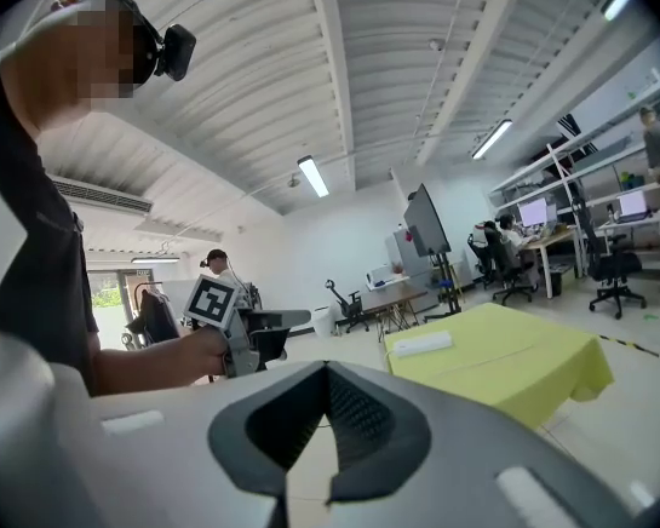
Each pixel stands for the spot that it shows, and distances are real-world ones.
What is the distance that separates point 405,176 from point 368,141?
1.337 m

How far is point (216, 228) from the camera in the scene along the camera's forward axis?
12.582ft

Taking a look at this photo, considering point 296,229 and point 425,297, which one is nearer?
point 425,297

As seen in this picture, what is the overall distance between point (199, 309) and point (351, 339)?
293.6cm

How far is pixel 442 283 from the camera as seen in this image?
195.6 cm

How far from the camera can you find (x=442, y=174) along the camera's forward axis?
11.027 feet

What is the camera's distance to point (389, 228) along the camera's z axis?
363.9 cm

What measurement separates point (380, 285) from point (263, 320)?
2.492 metres

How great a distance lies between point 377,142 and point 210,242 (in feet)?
13.740

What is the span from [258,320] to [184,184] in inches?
112.15

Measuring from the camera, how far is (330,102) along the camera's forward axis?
1.621 metres

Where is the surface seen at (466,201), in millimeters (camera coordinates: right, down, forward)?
(2921, -1359, 3280)

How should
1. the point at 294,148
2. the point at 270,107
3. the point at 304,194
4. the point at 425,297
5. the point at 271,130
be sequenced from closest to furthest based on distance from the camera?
1. the point at 270,107
2. the point at 271,130
3. the point at 294,148
4. the point at 425,297
5. the point at 304,194

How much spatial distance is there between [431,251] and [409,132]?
2035mm

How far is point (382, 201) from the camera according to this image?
369.0 cm

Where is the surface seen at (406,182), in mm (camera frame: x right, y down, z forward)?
(1568, -1697, 3447)

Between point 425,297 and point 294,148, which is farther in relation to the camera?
point 425,297

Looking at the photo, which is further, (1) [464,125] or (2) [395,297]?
(1) [464,125]

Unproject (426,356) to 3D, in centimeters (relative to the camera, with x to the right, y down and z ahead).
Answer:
(34.5, 32.8, 56.0)

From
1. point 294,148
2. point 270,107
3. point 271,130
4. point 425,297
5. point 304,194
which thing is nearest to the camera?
point 270,107

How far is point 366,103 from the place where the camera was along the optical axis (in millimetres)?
1752

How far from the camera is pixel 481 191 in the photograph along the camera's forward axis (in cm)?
322.7

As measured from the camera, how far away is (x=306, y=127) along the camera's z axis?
192.9 cm
